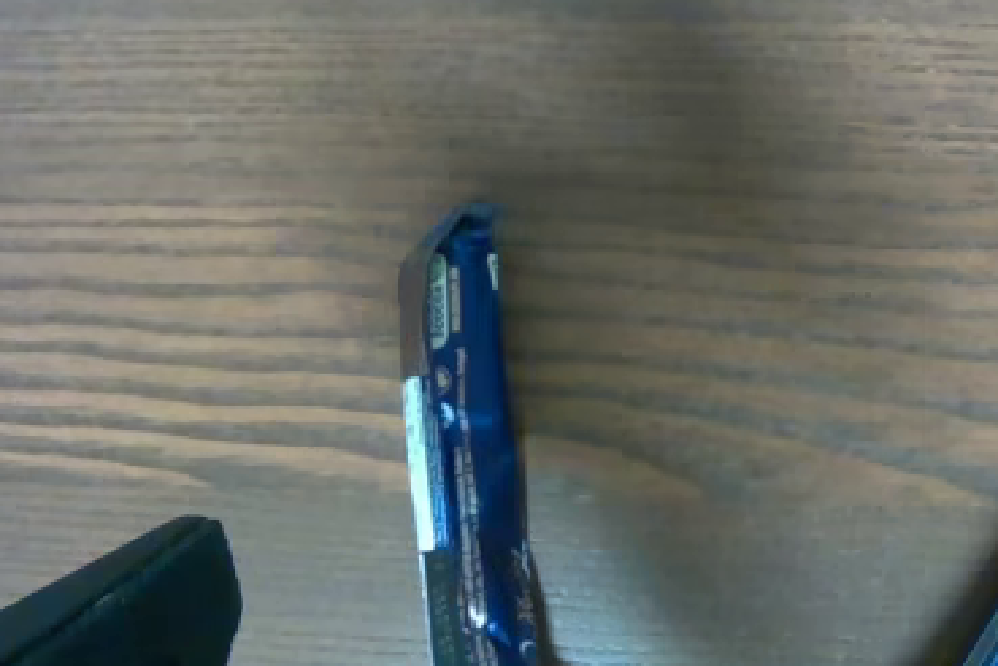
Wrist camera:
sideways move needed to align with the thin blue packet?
left by 3.8 centimetres

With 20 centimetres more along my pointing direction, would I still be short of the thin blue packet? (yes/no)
no

